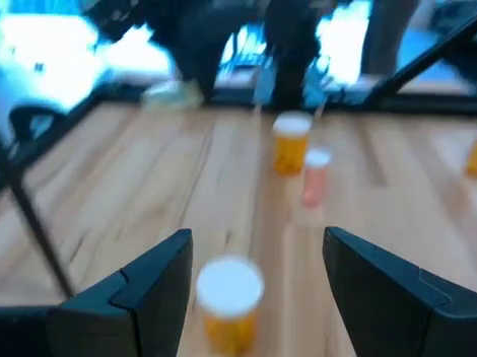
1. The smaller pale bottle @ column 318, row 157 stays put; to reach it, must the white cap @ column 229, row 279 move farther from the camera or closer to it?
farther
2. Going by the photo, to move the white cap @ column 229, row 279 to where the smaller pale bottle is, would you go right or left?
right
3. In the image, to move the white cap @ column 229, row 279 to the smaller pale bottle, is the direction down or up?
up
